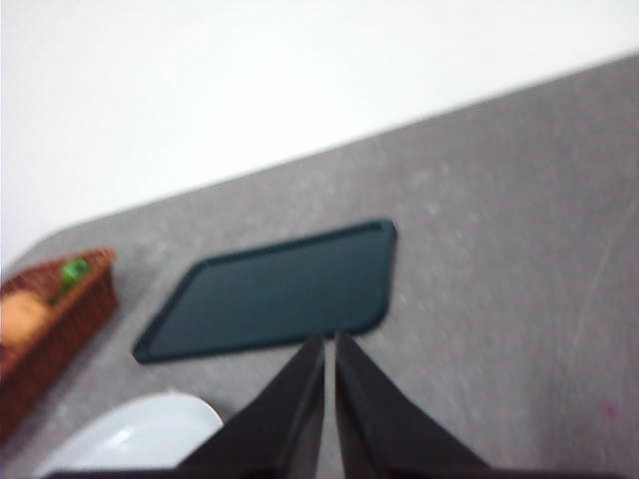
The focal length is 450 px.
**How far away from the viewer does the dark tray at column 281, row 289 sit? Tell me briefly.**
45.1 centimetres from the camera.

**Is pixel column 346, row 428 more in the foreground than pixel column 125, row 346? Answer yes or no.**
Yes

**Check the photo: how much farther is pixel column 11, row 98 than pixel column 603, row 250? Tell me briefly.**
46.7 centimetres more distance.

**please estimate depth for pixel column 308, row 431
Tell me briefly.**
Estimated at 9.0 centimetres.

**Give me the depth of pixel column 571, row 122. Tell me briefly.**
Maybe 52.0 centimetres.

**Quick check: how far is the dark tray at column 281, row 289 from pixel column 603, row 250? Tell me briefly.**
Best guess: 28.0 centimetres.

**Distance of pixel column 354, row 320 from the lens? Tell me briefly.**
Estimated at 36.8 centimetres.

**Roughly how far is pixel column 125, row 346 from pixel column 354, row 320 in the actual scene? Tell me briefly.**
About 26.9 centimetres, straight-line.

